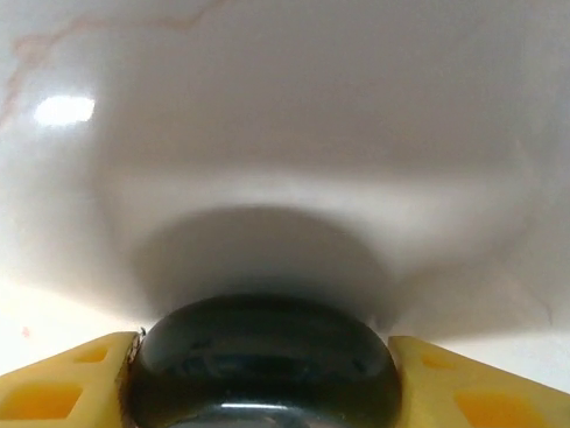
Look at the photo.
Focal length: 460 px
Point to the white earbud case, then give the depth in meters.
not in frame
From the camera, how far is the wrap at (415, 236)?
not in view
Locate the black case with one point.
(265, 364)
